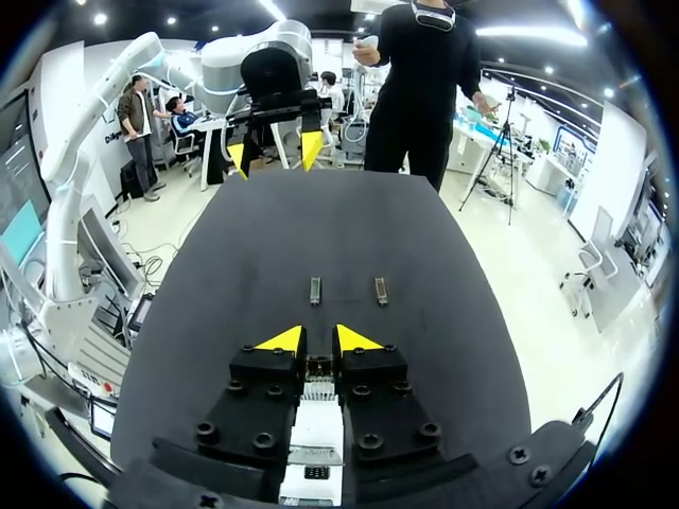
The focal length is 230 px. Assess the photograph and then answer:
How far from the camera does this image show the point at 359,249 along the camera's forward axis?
0.436m

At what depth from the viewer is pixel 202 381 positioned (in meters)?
0.244

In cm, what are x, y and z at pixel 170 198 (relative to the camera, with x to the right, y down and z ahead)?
(-178.8, -55.7, 207.4)

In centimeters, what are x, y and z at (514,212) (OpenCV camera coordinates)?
(236.1, -44.0, 207.0)

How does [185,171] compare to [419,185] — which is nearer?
[419,185]

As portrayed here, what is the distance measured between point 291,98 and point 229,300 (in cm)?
32.4

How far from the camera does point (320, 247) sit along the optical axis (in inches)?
17.35

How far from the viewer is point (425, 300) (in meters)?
0.347

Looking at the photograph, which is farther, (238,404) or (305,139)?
(305,139)

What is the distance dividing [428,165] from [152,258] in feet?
6.586

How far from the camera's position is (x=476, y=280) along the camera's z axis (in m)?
0.371

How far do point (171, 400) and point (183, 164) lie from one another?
11.114 feet

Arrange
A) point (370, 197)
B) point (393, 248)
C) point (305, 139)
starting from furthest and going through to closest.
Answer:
point (370, 197), point (393, 248), point (305, 139)

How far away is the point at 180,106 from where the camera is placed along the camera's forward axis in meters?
1.999

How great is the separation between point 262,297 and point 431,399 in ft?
1.004

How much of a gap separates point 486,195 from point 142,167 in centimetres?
441.6

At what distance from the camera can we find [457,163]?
106.37 inches

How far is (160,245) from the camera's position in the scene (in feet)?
5.041

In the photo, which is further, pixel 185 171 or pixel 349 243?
pixel 185 171

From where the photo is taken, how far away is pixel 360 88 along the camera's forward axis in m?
2.053

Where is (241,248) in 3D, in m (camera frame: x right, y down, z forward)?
(-0.175, 0.003, 0.439)

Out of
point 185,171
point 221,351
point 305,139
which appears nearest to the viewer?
point 305,139

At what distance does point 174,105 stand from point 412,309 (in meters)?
3.288
